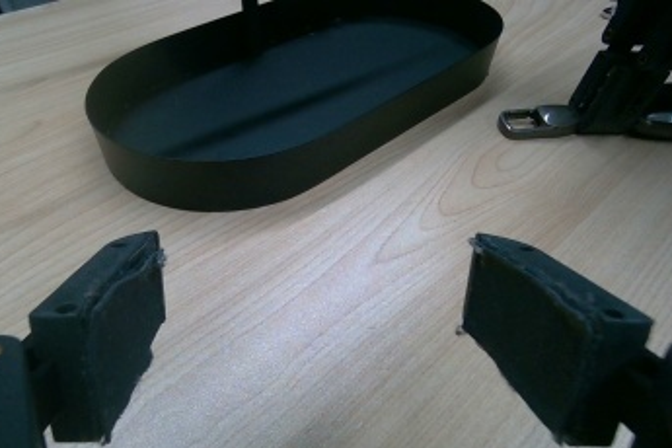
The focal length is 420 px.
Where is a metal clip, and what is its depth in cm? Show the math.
Location: (548, 121)
Edges: (499, 124), (577, 119)
Span in pixels = sqrt((577 - 499)^2 + (124 - 119)^2) = 78 px
True span ≈ 4.3 cm
Distance = focal length * true span / span in pixels = 420 * 4.3 / 78 = 23.2 cm
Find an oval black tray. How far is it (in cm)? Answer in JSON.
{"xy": [238, 110], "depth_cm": 27.0}
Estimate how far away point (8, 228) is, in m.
0.205
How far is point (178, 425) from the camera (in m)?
0.138
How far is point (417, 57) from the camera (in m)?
0.317
